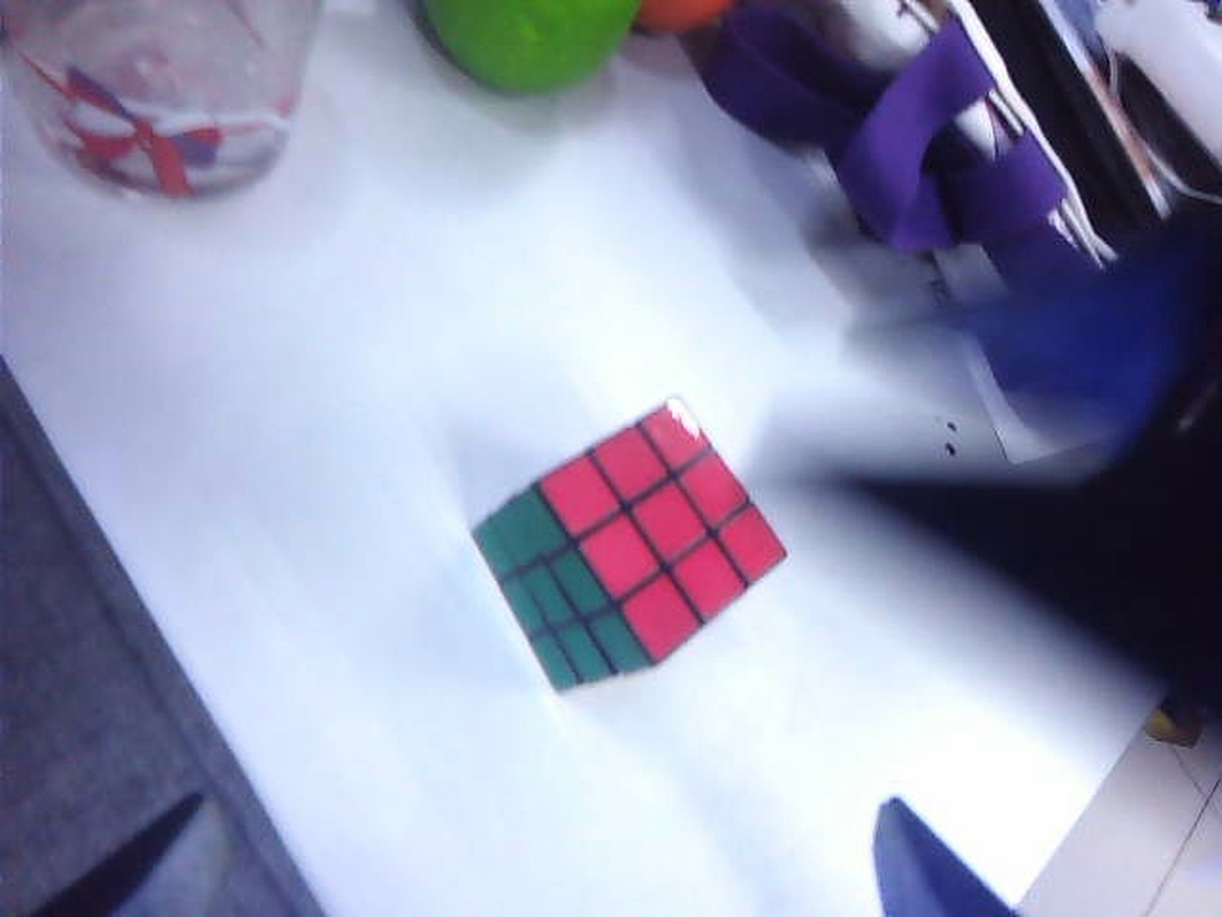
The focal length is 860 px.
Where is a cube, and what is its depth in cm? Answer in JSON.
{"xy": [631, 545], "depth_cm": 22.5}
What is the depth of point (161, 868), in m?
0.081
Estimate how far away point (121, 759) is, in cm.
19.0
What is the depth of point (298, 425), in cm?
25.6
